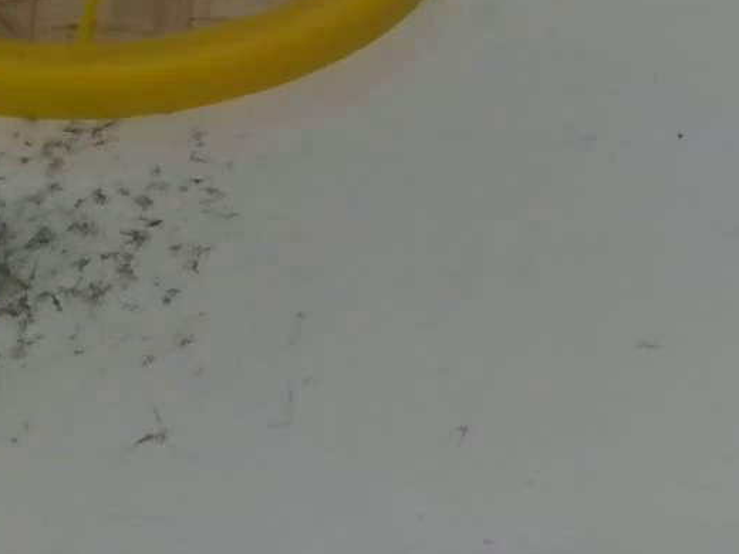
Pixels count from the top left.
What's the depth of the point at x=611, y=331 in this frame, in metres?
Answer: Looks like 0.325 metres.
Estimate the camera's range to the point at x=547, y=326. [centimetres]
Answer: Around 32.9 centimetres.
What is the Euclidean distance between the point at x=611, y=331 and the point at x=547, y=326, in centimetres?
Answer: Around 1.6 centimetres, point to point.
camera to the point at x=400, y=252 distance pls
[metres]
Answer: Roughly 0.359 metres from the viewpoint.
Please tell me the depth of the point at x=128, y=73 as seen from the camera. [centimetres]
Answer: Estimated at 42.0 centimetres.
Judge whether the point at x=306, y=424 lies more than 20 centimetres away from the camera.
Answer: Yes
